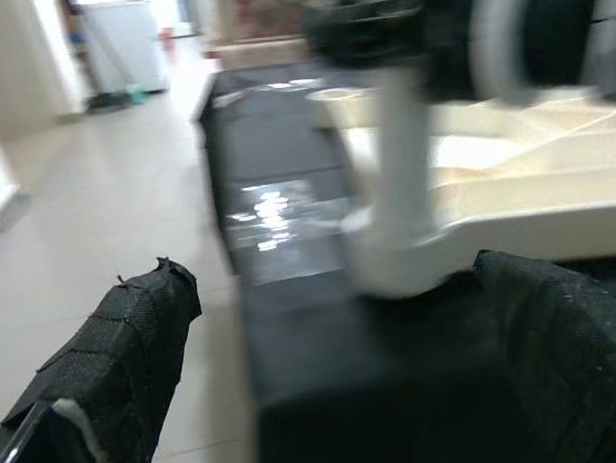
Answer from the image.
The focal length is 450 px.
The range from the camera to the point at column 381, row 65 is 19.9 cm.
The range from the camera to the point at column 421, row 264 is 25.8 cm.
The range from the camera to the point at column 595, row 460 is 6.5 cm.
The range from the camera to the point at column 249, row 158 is 51.3 cm.
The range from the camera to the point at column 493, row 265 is 9.9 cm.
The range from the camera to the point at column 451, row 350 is 25.0 cm.
